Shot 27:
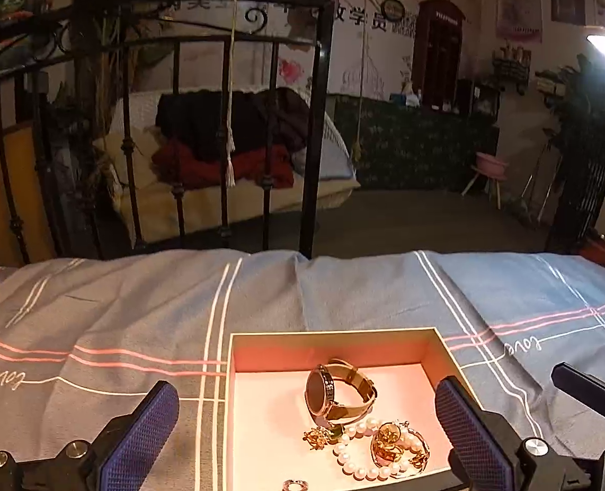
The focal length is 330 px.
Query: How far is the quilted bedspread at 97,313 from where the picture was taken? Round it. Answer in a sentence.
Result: The quilted bedspread at 97,313 has a depth from the camera of 0.3 metres.
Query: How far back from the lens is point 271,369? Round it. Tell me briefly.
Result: Point 271,369 is at a depth of 0.3 metres.
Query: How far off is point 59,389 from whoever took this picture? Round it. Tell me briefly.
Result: Looking through the camera, point 59,389 is about 0.2 metres away.
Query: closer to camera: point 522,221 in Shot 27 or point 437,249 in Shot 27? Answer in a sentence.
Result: Point 522,221 in Shot 27 and point 437,249 in Shot 27 differ in depth, and the closer of them is point 437,249 in Shot 27.
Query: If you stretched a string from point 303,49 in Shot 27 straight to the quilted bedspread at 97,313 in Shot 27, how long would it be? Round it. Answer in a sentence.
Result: The 3D distance between point 303,49 in Shot 27 and the quilted bedspread at 97,313 in Shot 27 comes to 2.5 metres.
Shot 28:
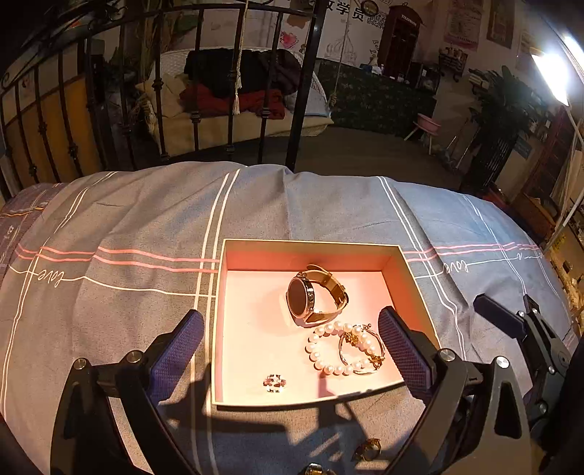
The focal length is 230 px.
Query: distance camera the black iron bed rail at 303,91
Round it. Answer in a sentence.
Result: The distance from the camera to the black iron bed rail at 303,91 is 0.6 metres.
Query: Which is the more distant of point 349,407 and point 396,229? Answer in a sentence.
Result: As for point 349,407 and point 396,229, the farther away is point 396,229.
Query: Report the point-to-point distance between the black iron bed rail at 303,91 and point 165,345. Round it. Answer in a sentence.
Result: The direct distance between the black iron bed rail at 303,91 and point 165,345 works out to 0.8 metres.
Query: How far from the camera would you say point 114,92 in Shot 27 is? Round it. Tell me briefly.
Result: The depth at point 114,92 in Shot 27 is 1.4 metres.
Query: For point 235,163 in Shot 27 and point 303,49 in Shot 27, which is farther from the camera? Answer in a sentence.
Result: Looking at point 235,163 in Shot 27 and point 303,49 in Shot 27, the one further back is point 303,49 in Shot 27.
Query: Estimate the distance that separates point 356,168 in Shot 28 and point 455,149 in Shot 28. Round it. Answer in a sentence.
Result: The distance from point 356,168 in Shot 28 to point 455,149 in Shot 28 is 1.8 metres.
